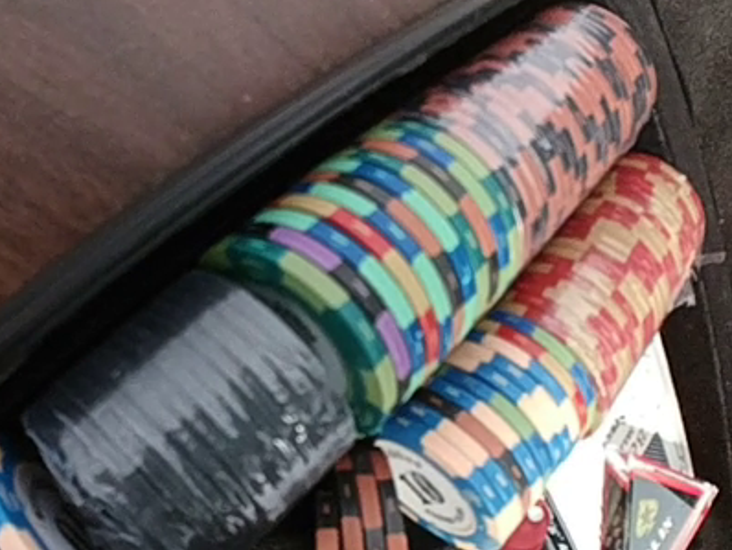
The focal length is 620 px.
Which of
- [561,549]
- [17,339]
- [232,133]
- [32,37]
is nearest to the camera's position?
[17,339]

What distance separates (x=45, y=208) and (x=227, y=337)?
47mm

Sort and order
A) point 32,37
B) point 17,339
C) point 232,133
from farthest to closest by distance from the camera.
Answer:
point 232,133 → point 32,37 → point 17,339

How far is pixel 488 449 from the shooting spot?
104 mm

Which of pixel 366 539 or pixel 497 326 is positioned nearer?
pixel 366 539

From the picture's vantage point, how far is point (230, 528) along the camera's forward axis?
0.07 metres

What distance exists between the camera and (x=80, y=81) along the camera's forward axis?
100 mm

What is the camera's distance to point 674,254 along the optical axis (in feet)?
0.46

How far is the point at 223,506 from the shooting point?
0.243ft

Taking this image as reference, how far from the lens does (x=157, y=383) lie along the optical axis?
74 millimetres

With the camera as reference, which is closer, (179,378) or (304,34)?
(179,378)

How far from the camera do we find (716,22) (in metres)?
0.15

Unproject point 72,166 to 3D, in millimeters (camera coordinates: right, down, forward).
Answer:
(-52, -20, 100)

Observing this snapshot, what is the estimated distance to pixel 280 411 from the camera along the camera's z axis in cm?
7.9

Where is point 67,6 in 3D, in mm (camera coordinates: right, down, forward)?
(-54, -50, 98)

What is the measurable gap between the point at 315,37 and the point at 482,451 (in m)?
0.09

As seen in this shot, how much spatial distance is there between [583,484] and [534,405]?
0.194 feet

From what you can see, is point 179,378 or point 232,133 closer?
point 179,378

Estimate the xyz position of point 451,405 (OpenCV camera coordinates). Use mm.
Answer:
(15, 23, 107)

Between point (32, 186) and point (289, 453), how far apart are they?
0.06 metres

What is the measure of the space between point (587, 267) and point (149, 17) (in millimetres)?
102

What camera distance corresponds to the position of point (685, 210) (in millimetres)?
145
